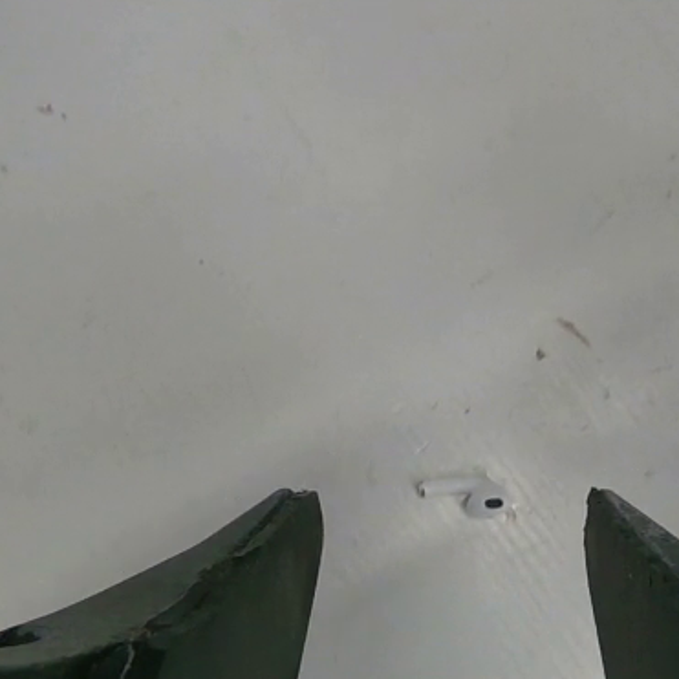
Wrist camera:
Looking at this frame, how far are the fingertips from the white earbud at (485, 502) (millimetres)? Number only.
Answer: 112
